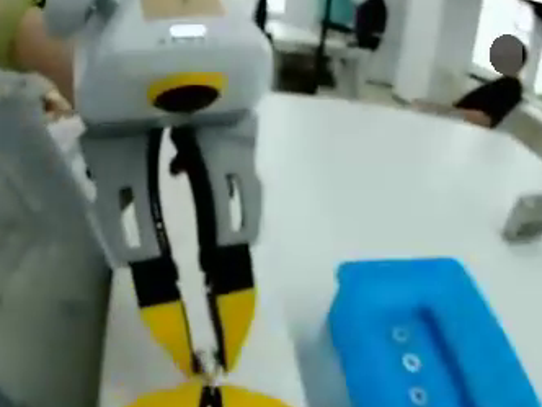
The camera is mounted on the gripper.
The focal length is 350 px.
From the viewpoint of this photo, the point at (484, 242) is 40 centimeters away.
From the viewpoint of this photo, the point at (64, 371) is 18 centimeters away.
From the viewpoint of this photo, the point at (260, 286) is 28 centimeters away.
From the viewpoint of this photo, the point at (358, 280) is 25 centimeters away.
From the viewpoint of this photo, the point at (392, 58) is 417 centimeters away.
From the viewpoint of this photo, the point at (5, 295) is 16 centimeters away.
